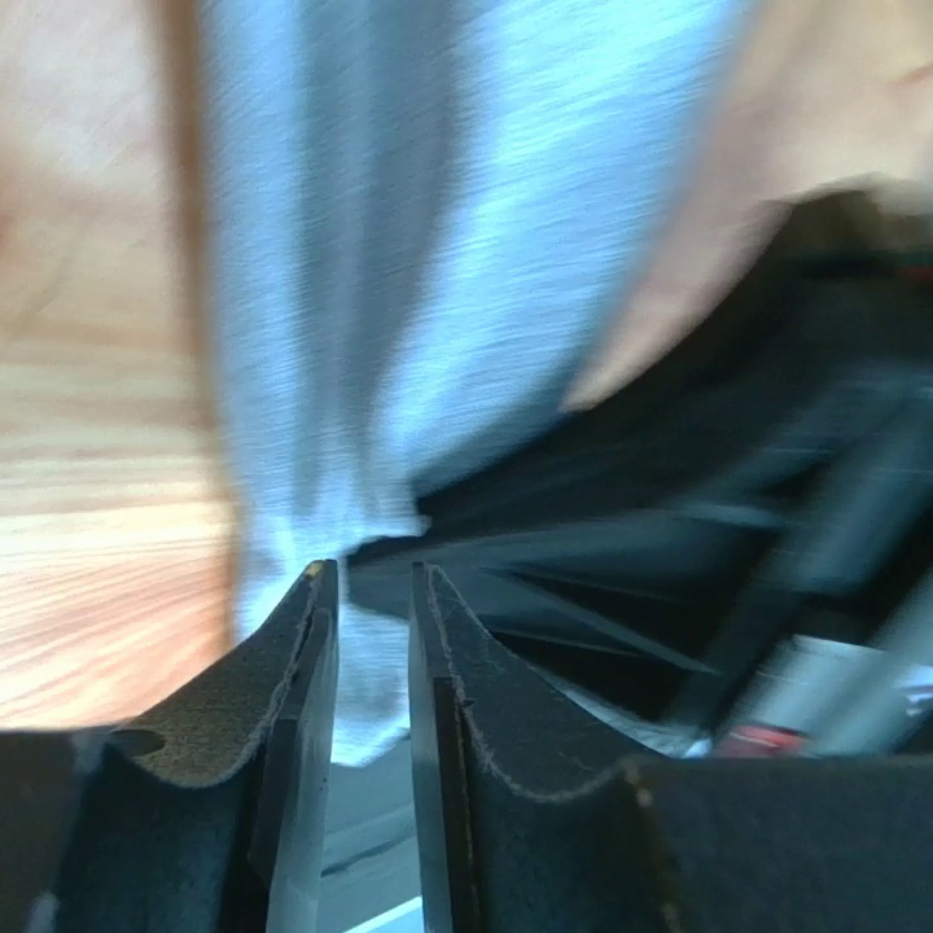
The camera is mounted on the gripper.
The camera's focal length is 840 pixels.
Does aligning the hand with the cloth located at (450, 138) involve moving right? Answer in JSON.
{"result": true}

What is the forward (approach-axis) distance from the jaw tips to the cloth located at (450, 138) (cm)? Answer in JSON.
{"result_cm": 6.3}

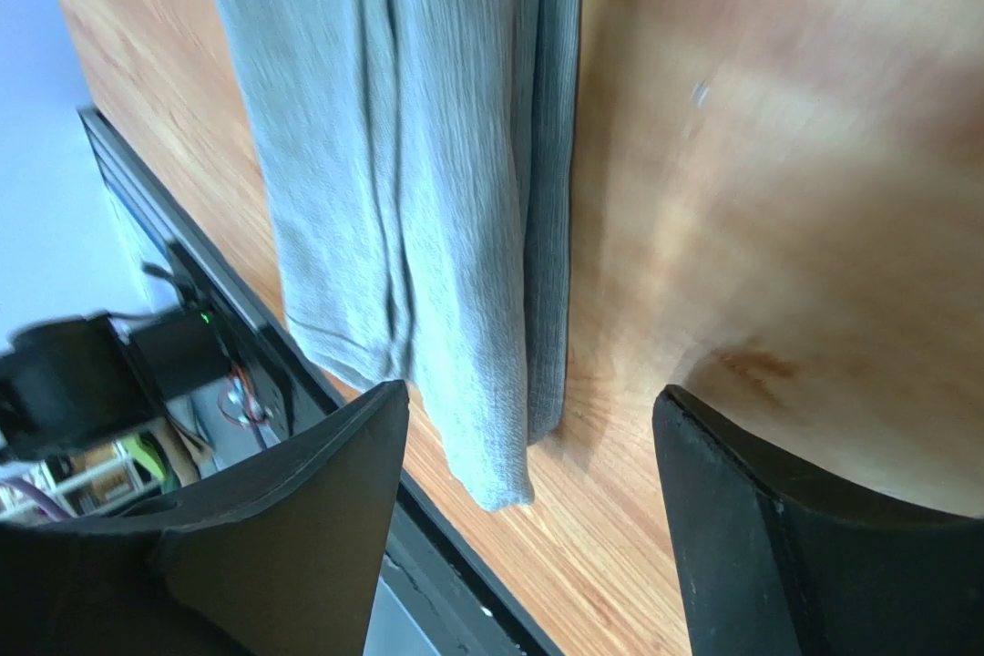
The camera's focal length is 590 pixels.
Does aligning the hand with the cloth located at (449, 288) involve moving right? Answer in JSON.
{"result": false}

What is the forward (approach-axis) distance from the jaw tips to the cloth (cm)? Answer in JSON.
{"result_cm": 3.3}

